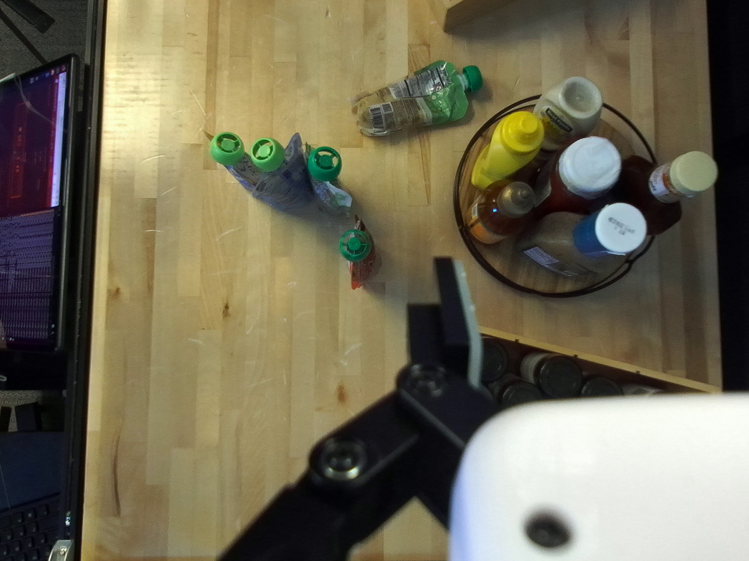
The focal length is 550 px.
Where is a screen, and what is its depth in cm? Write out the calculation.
Pixel: (20, 207)
Edges: (12, 346), (24, 75)
Apparent span = sqrt((24 - 12)^2 + (346 - 75)^2) = 271 px
Actual span ≈ 35.4 cm
Distance from the camera = focal length * actual span / apparent span = 550 * 35.4 / 271 = 71.8 cm
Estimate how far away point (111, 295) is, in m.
0.676
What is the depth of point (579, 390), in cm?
56.7
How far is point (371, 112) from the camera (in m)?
0.666
